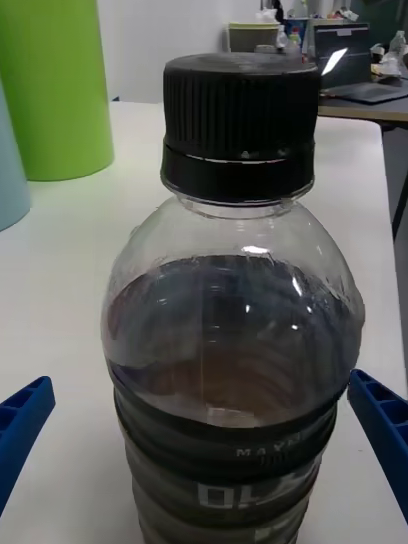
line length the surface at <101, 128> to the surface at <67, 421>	41.3 cm
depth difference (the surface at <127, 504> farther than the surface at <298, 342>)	9.4 cm
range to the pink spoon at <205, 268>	No pink spoon in this image
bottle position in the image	<231, 352>
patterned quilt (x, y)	Patterned quilt not visible
